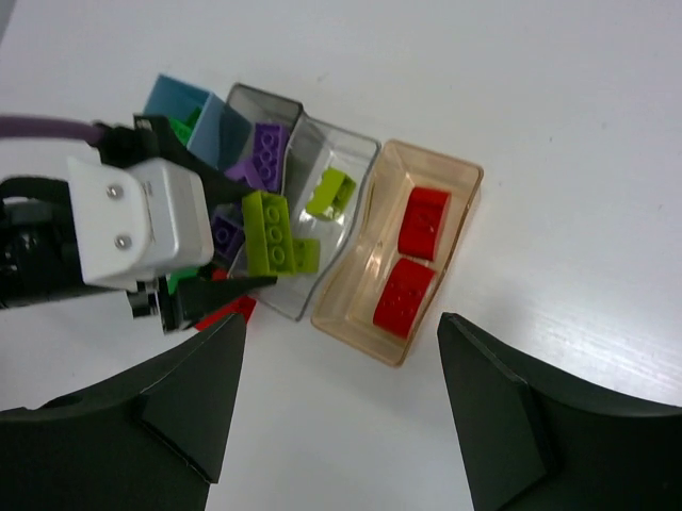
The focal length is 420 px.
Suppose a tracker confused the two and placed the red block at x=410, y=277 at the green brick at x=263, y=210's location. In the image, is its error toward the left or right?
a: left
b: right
a
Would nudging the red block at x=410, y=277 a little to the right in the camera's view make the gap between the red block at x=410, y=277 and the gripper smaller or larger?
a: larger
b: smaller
a
